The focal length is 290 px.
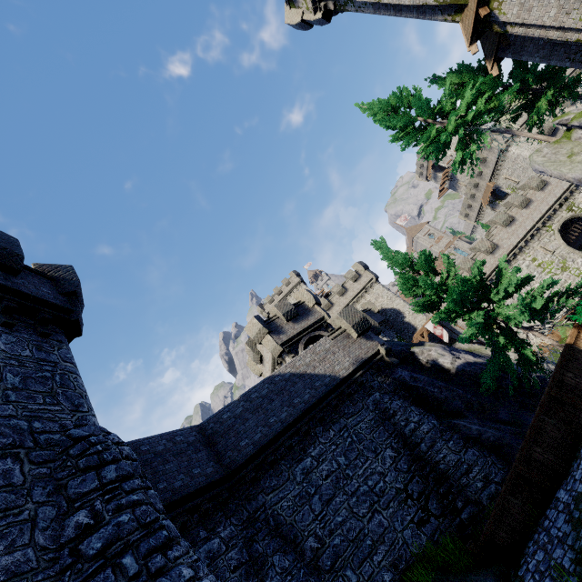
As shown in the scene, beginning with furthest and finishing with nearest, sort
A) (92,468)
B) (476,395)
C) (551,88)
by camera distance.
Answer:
(551,88), (476,395), (92,468)

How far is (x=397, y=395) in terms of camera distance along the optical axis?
15422mm

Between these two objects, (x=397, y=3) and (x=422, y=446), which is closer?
(x=422, y=446)

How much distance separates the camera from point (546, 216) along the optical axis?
3253 centimetres

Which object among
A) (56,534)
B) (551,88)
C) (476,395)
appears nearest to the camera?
(56,534)

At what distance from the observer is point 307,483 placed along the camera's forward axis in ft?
40.6

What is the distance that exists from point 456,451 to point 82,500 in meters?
13.3

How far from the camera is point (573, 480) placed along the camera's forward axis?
27.9ft

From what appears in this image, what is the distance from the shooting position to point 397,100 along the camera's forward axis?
2003 cm

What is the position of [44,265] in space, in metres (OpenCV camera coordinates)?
(-9.82, -1.03, 11.57)

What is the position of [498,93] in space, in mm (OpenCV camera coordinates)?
(14516, -13817, 20328)

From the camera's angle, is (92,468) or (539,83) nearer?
(92,468)

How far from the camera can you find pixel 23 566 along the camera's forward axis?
179 inches

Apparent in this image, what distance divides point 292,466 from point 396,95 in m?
23.5

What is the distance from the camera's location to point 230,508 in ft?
36.5

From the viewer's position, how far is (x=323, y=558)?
10.7 meters

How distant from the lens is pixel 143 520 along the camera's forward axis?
19.8 feet

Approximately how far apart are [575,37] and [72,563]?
76.1 feet

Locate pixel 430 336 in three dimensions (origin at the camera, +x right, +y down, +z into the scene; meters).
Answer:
(17.91, 5.89, 37.34)

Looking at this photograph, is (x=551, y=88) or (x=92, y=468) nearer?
(x=92, y=468)

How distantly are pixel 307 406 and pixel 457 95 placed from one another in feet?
70.6

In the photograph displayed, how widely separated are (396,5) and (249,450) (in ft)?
81.6

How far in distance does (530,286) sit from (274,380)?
3068 centimetres
